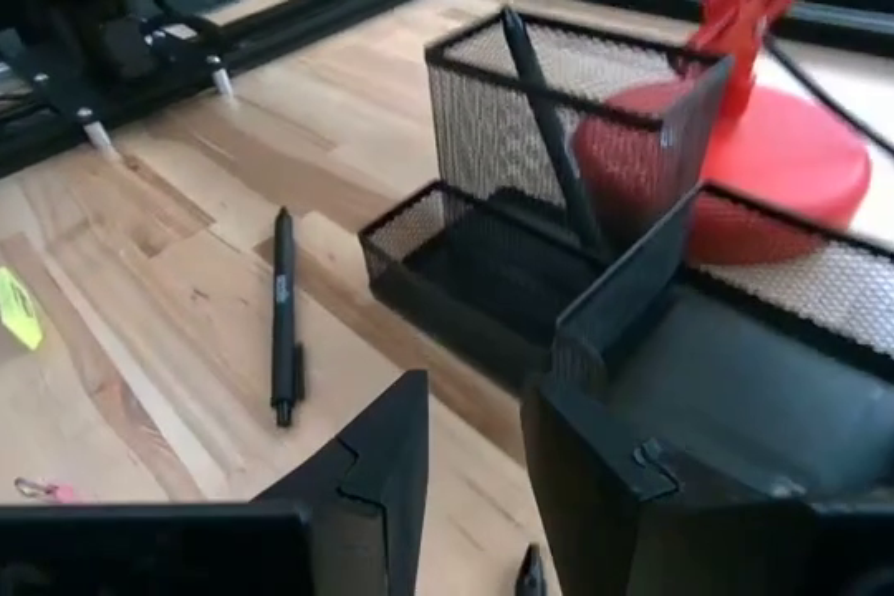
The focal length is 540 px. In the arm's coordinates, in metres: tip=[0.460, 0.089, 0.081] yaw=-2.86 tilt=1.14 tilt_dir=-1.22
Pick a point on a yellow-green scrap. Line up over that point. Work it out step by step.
Yellow-green scrap: at (15, 307)
Spot straight below the gripper: (506, 555)
Offset right in the image ≈ -0.223 m
Offset up in the image ≈ 0.115 m
Image right, in the arm's axes = (cos(yaw), sin(yaw)) = (cos(-2.86), sin(-2.86)) = (-0.961, -0.278)
Image up, in the arm's axes = (-sin(yaw), cos(yaw)) = (0.278, -0.961)
Move = offset right × image right + offset up × image up = -0.223 × (-0.961, -0.278) + 0.115 × (0.278, -0.961) = (0.246, -0.049) m
Target = tip + move = (0.460, 0.089) + (0.246, -0.049) = (0.706, 0.040) m
Distance to move = √(0.246² + (-0.049)²) = 0.251 m
Lined up to begin with (within 0.02 m)? 0.251 ≥ 0.02, so no
